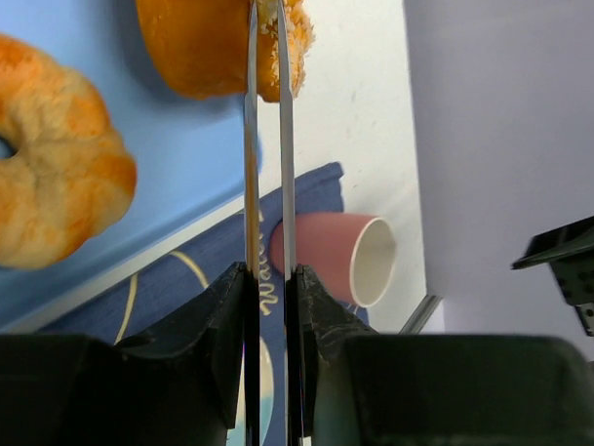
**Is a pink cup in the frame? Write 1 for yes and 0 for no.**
1

